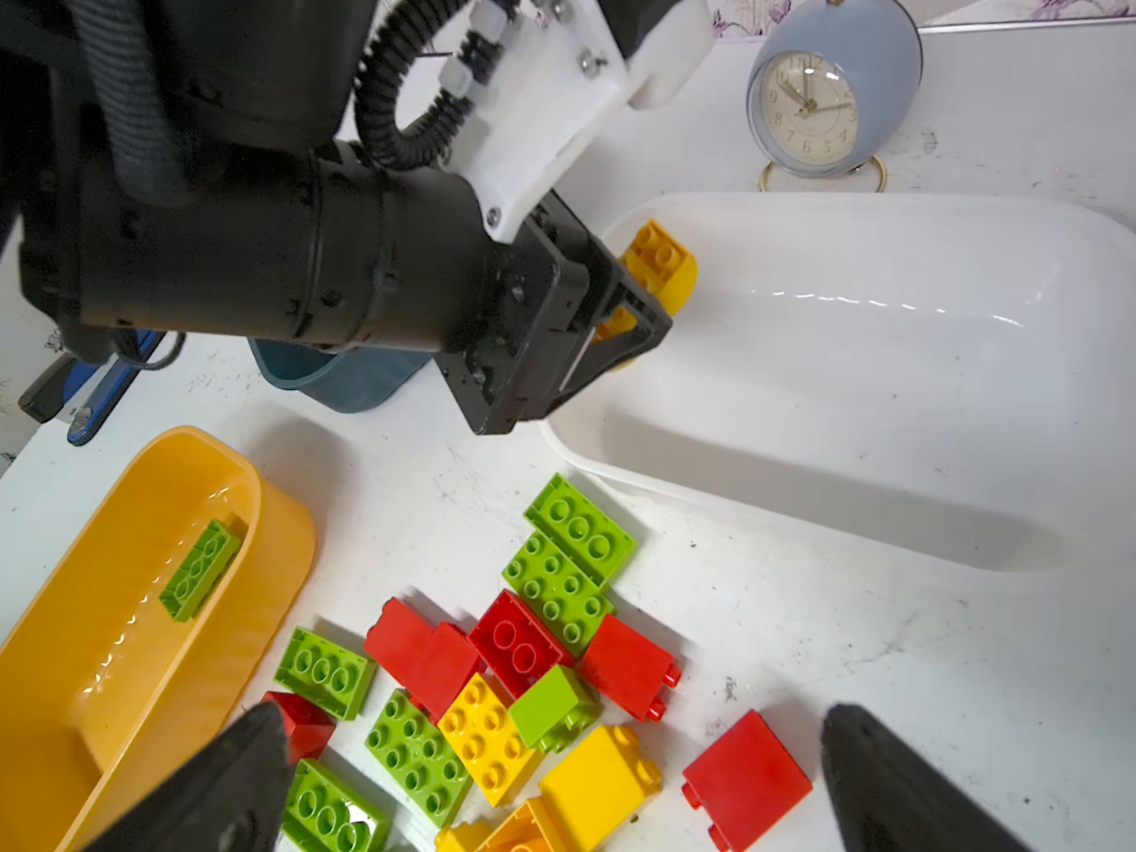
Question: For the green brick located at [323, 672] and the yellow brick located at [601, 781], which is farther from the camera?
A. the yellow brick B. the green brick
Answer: B

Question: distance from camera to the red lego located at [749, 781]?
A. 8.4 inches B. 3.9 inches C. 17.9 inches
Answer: A

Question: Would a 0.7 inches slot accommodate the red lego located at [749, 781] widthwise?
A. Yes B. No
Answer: B

